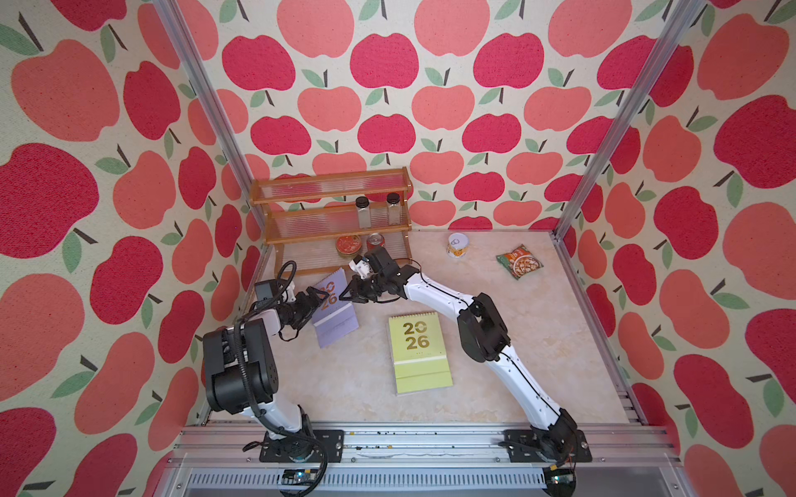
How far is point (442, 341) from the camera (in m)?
0.87
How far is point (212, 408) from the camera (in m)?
0.46
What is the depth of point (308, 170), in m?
1.05
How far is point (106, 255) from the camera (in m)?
0.57
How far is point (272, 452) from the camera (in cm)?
74.3
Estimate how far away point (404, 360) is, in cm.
84.2
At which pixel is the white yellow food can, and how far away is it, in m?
(457, 242), 1.113 m
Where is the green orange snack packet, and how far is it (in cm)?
(518, 262), 109.3 cm
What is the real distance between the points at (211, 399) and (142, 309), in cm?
34.2
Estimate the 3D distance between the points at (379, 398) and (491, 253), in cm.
65.8
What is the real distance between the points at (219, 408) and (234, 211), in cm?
75.7
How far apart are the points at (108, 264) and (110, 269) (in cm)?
1.2
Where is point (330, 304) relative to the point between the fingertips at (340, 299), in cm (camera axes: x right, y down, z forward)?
-3.4, 1.6, 1.4
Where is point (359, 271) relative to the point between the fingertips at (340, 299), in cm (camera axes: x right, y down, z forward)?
6.1, -8.7, -2.8
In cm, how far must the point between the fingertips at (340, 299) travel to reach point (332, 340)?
12.4
